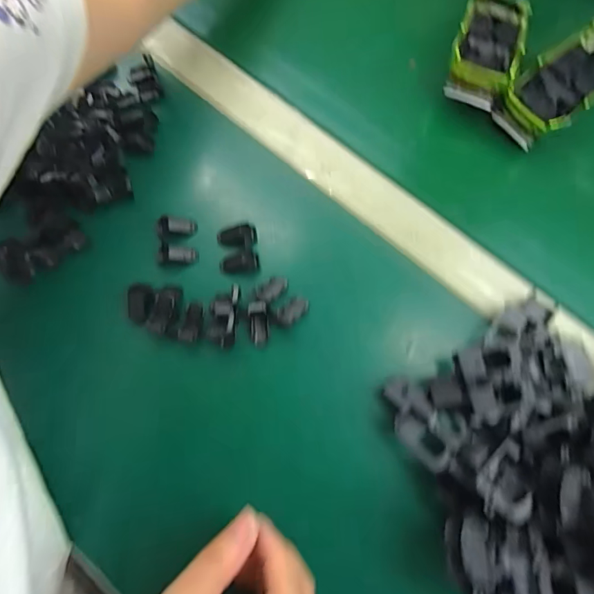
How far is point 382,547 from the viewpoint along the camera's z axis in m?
0.27

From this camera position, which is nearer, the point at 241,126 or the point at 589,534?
the point at 589,534

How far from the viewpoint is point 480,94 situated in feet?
1.07

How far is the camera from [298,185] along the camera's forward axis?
1.099ft

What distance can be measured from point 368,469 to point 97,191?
0.29m

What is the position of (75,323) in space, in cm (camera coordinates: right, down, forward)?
(-16.9, 2.0, 32.6)

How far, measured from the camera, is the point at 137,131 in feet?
1.11

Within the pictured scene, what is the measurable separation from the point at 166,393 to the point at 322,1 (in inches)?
22.28

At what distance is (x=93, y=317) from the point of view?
0.33m

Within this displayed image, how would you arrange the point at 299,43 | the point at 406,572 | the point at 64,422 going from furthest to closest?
the point at 299,43 > the point at 64,422 > the point at 406,572

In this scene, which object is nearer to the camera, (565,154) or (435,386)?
(435,386)

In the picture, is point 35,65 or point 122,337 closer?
point 35,65

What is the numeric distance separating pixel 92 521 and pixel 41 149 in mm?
273

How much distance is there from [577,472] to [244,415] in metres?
0.23

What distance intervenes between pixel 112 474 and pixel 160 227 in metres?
0.19

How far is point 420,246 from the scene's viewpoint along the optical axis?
0.32 meters

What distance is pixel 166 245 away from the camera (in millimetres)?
316

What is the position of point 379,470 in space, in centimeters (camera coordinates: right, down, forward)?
(5.8, 12.0, 28.6)

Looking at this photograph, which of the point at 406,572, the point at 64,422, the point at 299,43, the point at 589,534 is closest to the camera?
the point at 589,534

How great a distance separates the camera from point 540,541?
226 mm

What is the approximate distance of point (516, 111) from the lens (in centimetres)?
31.7

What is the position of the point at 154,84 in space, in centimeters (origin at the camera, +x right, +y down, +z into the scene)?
(-12.1, -18.2, 35.7)

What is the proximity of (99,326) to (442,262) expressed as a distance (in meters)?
0.27
